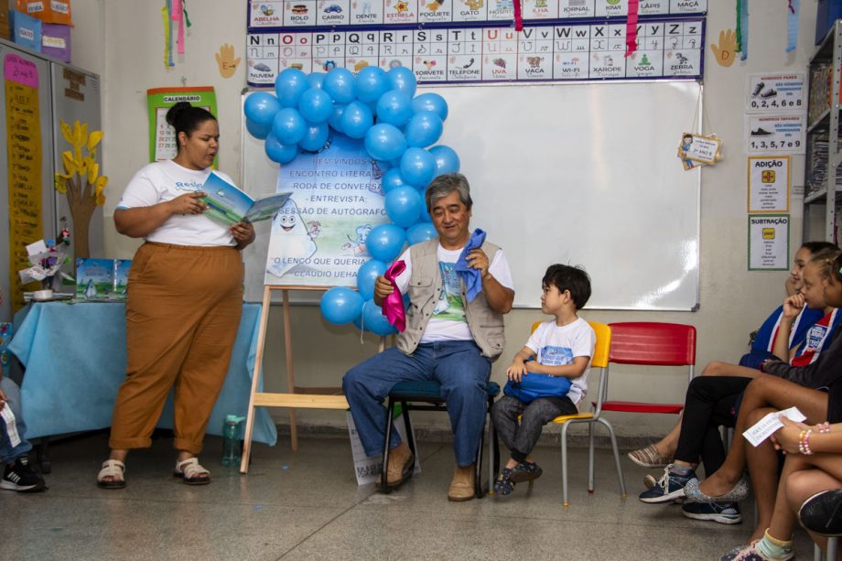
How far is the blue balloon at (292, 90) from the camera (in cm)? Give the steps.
Opposite edges: (292, 68), (292, 107)
Real size ~ 18.0 cm
Apparent size = 107 - 68 = 39 px
Focal length ~ 870 px
Depth = focal length * real size / apparent size = 870 * 18.0 / 39 = 401.5 cm
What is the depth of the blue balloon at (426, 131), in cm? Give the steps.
Opposite edges: (405, 129), (443, 129)
Real size ~ 16.9 cm
Apparent size = 443 - 405 = 38 px
Depth = focal length * real size / apparent size = 870 * 16.9 / 38 = 386.9 cm
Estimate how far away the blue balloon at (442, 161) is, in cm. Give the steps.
Opposite edges: (428, 149), (458, 172)
Real size ~ 17.0 cm
Apparent size = sqrt((458 - 428)**2 + (172 - 149)**2) = 38 px
Depth = focal length * real size / apparent size = 870 * 17.0 / 38 = 389.2 cm
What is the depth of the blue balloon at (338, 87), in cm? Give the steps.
Opposite edges: (338, 67), (338, 103)
Real size ~ 16.1 cm
Apparent size = 103 - 67 = 36 px
Depth = focal length * real size / apparent size = 870 * 16.1 / 36 = 389.1 cm
